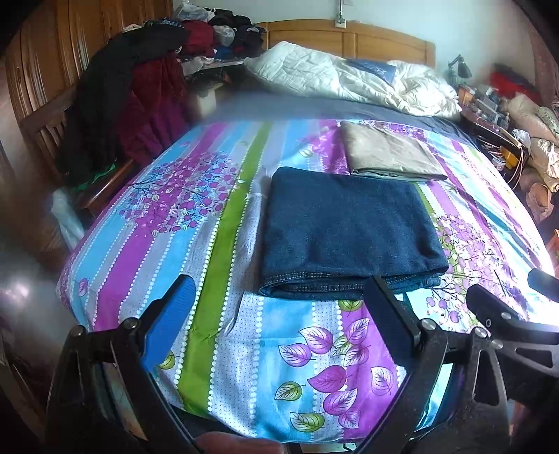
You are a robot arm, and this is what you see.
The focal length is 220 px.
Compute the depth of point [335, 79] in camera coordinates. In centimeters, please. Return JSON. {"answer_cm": 105.2}
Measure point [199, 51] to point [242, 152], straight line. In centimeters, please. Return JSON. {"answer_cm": 110.1}
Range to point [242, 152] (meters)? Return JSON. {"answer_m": 0.635}
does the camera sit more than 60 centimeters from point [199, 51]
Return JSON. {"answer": true}
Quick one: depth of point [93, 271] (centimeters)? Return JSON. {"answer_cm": 33.7}
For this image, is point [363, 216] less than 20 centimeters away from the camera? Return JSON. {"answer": false}
